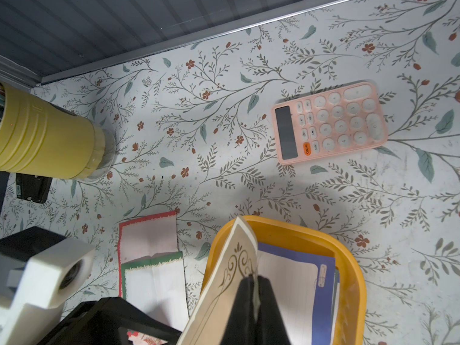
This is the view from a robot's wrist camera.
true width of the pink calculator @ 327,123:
8.6 centimetres
